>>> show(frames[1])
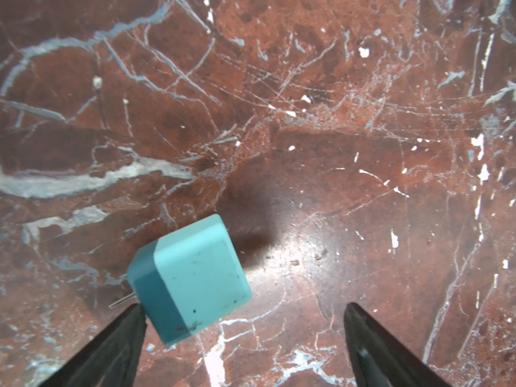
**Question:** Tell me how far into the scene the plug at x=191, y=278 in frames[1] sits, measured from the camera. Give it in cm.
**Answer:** 9.2

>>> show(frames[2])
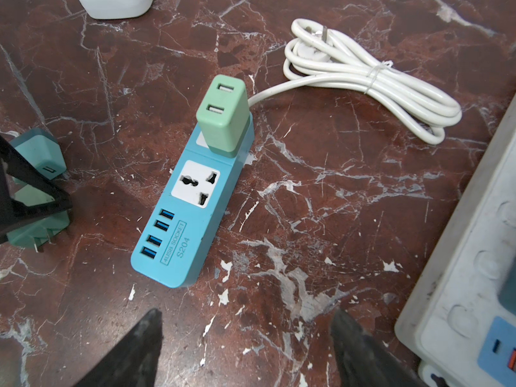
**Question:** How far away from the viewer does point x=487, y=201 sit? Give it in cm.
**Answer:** 17.6

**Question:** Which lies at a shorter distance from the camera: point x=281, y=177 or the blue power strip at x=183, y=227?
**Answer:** blue power strip at x=183, y=227

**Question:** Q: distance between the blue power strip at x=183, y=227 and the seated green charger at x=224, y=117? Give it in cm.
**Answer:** 8.7

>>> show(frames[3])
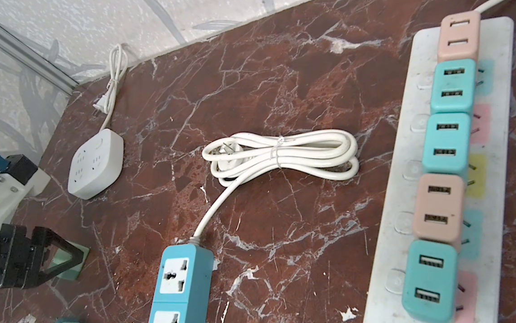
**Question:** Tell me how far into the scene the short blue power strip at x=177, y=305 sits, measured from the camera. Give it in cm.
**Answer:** 30.4

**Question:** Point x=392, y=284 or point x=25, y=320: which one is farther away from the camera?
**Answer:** point x=25, y=320

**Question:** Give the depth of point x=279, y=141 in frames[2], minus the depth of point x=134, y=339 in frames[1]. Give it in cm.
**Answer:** 14.7

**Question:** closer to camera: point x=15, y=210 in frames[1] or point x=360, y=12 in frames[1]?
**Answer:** point x=15, y=210 in frames[1]

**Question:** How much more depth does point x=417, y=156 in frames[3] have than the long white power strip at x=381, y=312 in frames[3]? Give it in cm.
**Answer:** 3.5

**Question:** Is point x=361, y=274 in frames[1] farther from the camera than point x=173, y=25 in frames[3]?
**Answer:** nope

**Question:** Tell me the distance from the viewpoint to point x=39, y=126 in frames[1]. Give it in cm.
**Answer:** 8.9

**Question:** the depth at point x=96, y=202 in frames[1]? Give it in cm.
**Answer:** 10.0

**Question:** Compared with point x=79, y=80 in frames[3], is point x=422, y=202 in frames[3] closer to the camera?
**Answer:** yep

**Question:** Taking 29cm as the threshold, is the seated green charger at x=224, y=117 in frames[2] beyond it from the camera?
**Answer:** nope

